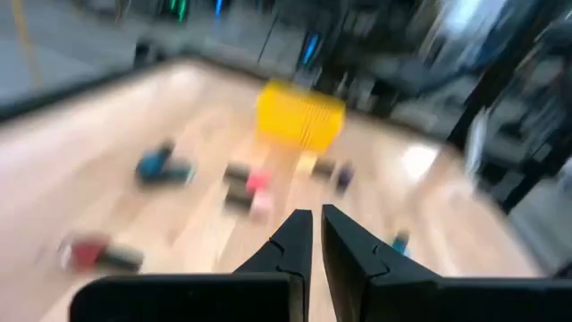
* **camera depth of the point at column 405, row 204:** 0.440 metres
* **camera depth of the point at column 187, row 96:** 0.537 metres
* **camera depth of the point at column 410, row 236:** 0.379 metres
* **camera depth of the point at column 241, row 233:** 0.304 metres
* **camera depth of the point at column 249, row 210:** 0.335 metres
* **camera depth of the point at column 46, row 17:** 3.051 metres
